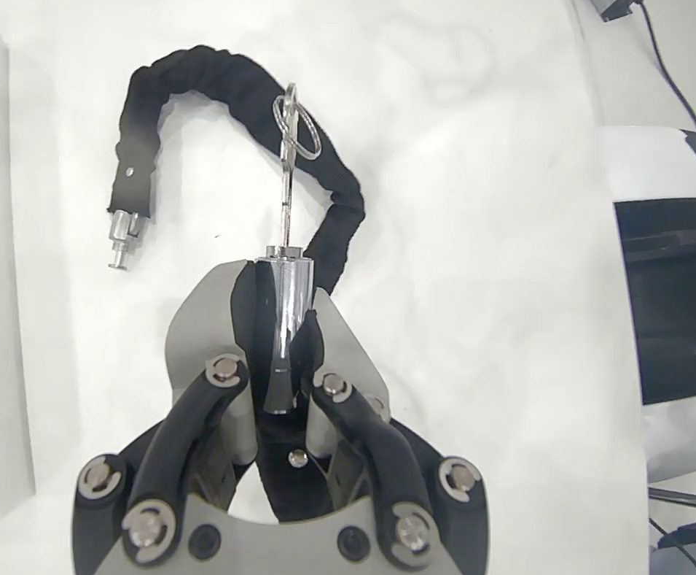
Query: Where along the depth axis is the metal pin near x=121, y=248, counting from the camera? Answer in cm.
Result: Roughly 19.2 cm from the viewpoint.
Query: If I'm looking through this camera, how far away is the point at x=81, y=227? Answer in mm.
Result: It's roughly 192 mm from the lens.
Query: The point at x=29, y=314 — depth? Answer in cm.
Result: 17.9 cm.
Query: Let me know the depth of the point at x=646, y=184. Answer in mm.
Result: 615 mm, roughly.
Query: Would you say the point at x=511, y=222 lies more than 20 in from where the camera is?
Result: No
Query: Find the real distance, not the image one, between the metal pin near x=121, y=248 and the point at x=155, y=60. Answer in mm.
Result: My estimate is 124 mm.
